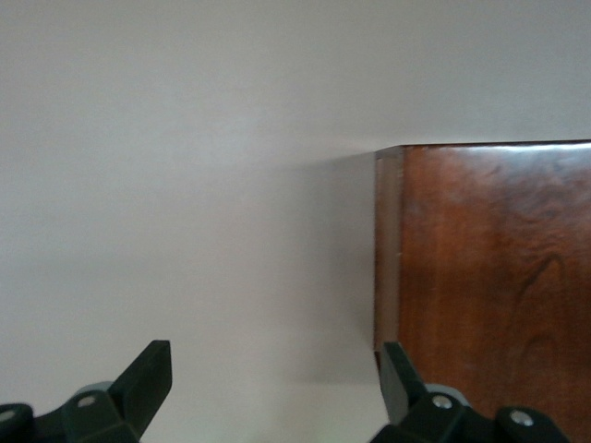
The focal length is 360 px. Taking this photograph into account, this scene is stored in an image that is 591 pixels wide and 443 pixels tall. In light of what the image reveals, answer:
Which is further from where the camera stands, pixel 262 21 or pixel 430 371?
pixel 262 21

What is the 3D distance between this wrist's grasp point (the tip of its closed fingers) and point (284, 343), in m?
0.50

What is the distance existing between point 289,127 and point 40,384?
69.2 centimetres

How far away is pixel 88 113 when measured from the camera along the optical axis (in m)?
0.60

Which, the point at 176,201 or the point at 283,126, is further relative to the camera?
the point at 176,201

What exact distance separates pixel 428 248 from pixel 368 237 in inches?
8.55

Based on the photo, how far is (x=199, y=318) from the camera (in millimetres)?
644

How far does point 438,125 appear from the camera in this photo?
0.55 meters

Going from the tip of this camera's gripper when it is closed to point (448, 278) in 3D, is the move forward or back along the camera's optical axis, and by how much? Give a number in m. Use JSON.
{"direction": "forward", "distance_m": 0.214}

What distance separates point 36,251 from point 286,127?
511mm

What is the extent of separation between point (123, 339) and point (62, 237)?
8.52 inches

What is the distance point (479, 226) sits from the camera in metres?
0.37

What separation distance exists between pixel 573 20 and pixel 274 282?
1.961ft

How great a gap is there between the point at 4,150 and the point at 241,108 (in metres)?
0.43

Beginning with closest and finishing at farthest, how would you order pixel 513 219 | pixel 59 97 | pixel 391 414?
pixel 391 414
pixel 513 219
pixel 59 97

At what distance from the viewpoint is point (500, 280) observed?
37.4 cm

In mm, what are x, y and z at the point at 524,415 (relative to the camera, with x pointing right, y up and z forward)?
(61, -51, 95)

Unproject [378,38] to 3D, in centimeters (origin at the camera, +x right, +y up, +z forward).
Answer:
(12.1, 28.4, 53.9)

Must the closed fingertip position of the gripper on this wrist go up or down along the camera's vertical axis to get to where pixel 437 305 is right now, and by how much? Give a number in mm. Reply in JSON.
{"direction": "down", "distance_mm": 24}

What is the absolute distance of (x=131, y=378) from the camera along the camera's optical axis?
0.12 m

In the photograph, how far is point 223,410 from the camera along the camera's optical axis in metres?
0.67

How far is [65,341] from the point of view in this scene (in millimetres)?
677

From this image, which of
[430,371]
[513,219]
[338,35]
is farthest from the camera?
[338,35]

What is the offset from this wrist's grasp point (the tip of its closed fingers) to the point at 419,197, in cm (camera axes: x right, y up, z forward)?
(13.5, 9.1, 20.3)

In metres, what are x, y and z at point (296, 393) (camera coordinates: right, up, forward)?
(-0.003, -0.308, 0.652)

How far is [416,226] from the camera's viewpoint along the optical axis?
14.66 inches
